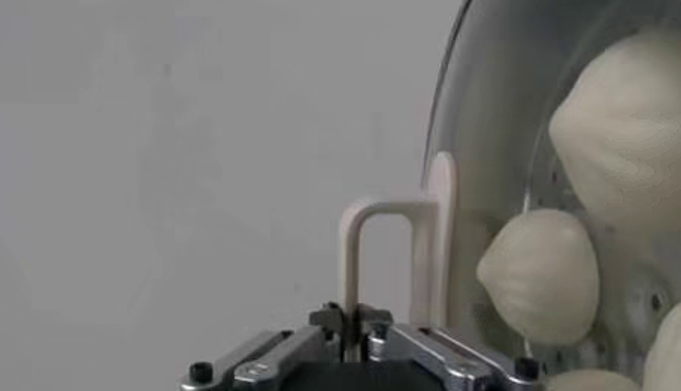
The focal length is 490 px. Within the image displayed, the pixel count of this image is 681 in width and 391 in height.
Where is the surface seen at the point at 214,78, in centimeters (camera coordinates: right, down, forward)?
(-13.0, -12.0, 49.8)

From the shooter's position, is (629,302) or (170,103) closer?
(629,302)

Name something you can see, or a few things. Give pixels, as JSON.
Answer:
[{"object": "cover", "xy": [498, 115]}]

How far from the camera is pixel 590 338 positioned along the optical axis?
0.266 meters

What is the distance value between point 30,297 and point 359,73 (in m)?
0.422

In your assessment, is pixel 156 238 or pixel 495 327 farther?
pixel 156 238

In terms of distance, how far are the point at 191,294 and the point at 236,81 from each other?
0.742 ft

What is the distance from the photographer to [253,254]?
0.510 meters

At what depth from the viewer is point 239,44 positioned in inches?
19.61

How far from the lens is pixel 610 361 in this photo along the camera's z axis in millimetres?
255

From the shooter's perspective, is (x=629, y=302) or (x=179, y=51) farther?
(x=179, y=51)

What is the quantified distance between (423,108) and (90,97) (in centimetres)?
34.3

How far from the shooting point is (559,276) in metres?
0.254

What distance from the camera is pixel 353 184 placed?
1.687 feet

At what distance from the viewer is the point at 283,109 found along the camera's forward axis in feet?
1.654

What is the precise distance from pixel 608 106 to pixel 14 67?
0.536 metres

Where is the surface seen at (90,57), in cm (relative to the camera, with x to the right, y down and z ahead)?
(-25.6, -14.1, 49.0)

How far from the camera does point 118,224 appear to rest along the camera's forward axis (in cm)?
49.9
